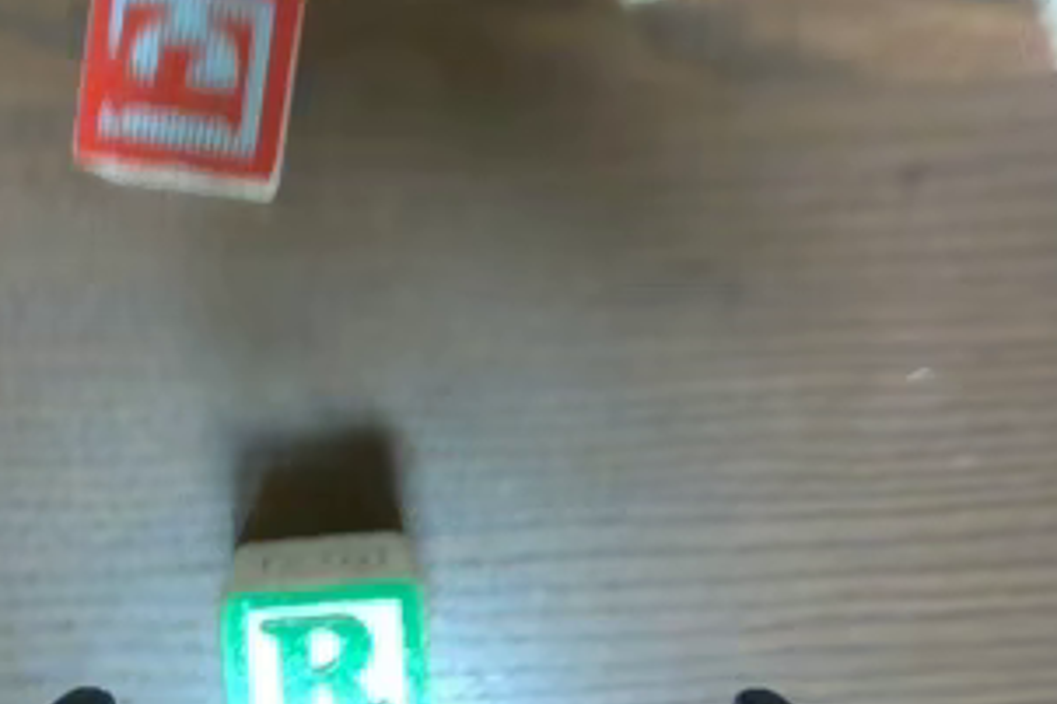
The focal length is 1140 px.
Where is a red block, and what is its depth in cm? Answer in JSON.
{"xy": [197, 15], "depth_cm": 15.8}
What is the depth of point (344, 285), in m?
0.19
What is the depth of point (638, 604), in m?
0.20
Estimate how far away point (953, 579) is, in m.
0.20
